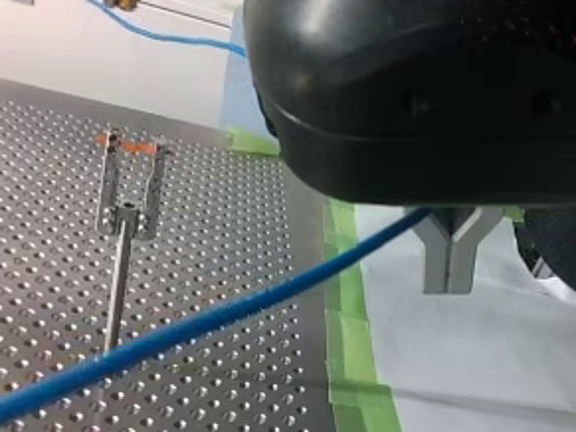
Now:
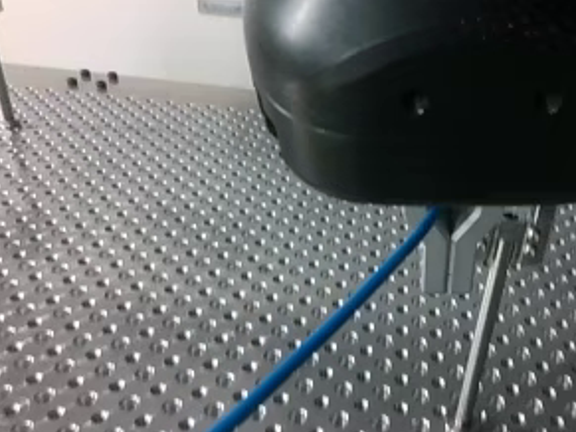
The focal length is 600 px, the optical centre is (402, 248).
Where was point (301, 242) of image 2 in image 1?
[11, 218]
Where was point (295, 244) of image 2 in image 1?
[5, 219]
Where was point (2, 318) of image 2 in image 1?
out of view
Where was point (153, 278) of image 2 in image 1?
out of view
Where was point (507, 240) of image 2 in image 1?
[128, 220]
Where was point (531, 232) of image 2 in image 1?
[143, 216]
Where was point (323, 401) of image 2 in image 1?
out of view
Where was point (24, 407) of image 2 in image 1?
out of view
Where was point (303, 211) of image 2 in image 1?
[20, 192]
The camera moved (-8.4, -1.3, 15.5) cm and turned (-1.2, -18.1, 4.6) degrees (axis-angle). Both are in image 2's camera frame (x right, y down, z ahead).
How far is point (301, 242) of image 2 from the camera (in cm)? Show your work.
Match in image 1: (11, 218)
Lens distortion: small
Without the rotation = (11, 218) rotated by (1.2, 18.1, -4.6) degrees = (240, 230)
Shift in x = 240 - 301 = -61 px
Pixels from centre = 240 - 402 = -162 px
Depth = (focal length × move right - pixels from centre × move ahead) / shift = (600 × (-8.4) - (-162) × 15.5) / (-61) = (-5040 - (-2511)) / (-61) = -2529 / (-61) = 41.5 cm
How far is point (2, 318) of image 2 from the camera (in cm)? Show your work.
Match in image 1: out of view, so can't triangulate
Estimated depth ≈ 33.0 cm
